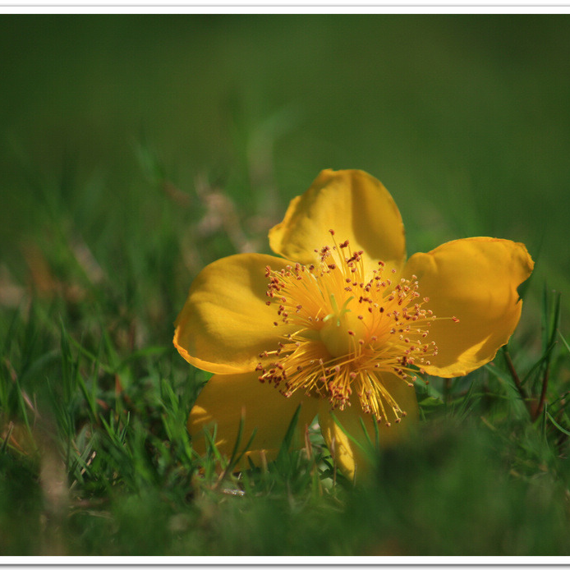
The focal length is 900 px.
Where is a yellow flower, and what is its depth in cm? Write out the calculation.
Position in the image: (340, 321)
Edges: (199, 394), (527, 253)
Size in pixels = sqrt((527 - 199)^2 + (394 - 253)^2) = 357 px
Real size ≈ 6.2 cm
Depth = focal length * real size / size in pixels = 900 * 6.2 / 357 = 15.6 cm
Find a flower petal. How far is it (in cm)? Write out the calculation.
Position in the image: (470, 299)
Edges: (453, 375), (484, 237)
Size in pixels = sqrt((484 - 453)^2 + (375 - 237)^2) = 141 px
Real size ≈ 2.4 cm
Depth = focal length * real size / size in pixels = 900 * 2.4 / 141 = 15.3 cm
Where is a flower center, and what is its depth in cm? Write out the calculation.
Position in the image: (347, 331)
Edges: (265, 271), (414, 380)
Size in pixels = sqrt((414 - 265)^2 + (380 - 271)^2) = 185 px
Real size ≈ 3.2 cm
Depth = focal length * real size / size in pixels = 900 * 3.2 / 185 = 15.6 cm
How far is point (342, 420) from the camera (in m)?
0.15
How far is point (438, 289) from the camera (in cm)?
15.7
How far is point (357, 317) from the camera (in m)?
0.16
